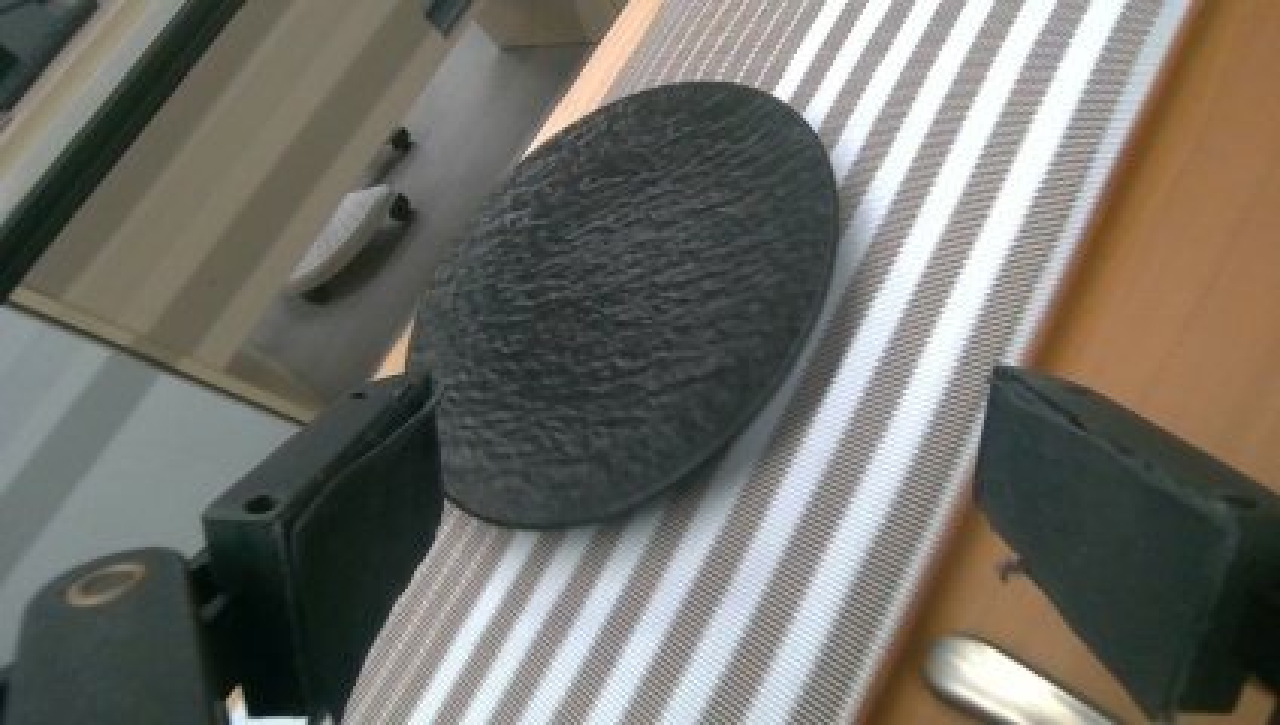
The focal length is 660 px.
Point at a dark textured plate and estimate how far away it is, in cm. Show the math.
Location: (623, 297)
Edges: (456, 504), (787, 107)
Span in the image = √((787 - 456)² + (504 - 107)²) = 517 px
Actual span ≈ 19.8 cm
Distance from the camera = focal length × actual span / span in the image = 660 × 19.8 / 517 = 25.3 cm
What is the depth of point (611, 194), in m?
0.31
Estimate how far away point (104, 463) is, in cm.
106.3
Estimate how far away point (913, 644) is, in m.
0.16
